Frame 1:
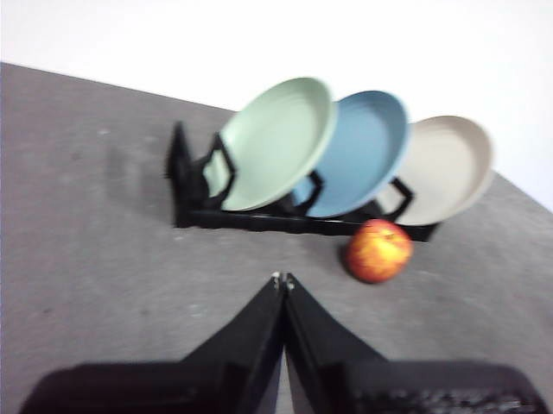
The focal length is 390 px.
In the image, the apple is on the right.
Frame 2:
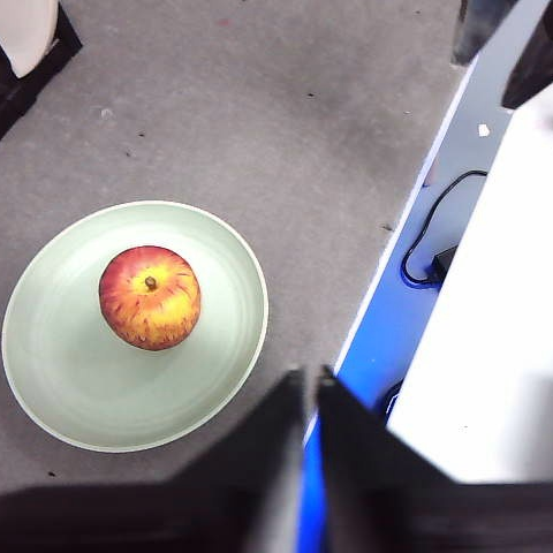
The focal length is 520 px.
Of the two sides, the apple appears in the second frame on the left.
